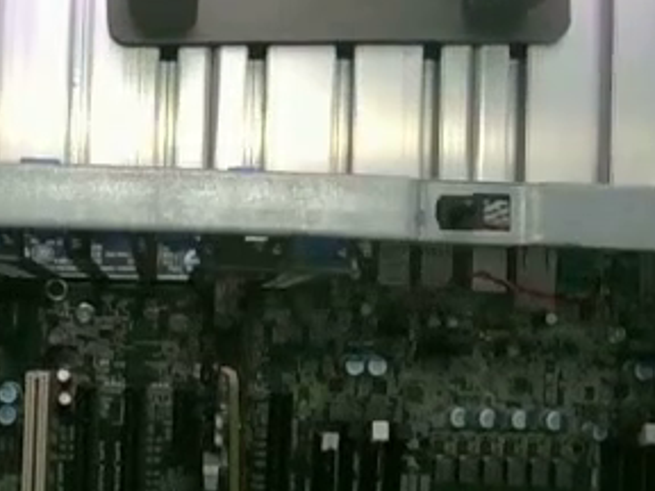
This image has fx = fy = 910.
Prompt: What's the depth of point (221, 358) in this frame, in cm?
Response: 37.8 cm.

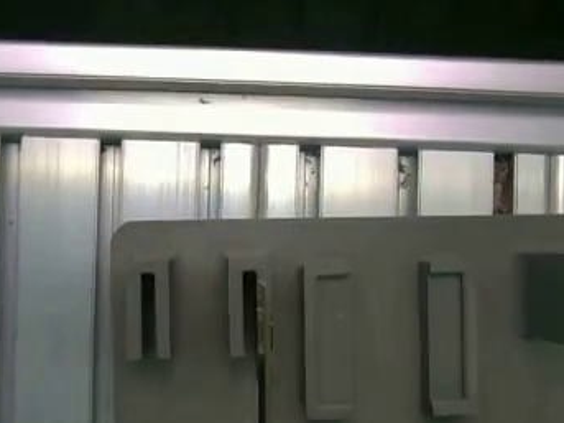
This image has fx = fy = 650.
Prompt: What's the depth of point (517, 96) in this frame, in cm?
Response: 27.6 cm.

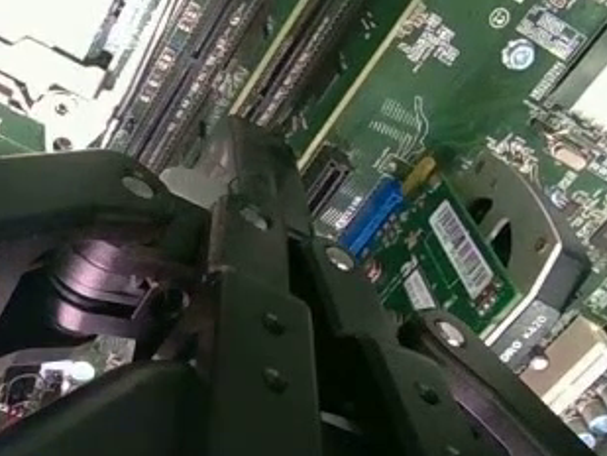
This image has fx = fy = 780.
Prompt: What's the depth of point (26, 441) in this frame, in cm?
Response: 7.0 cm.

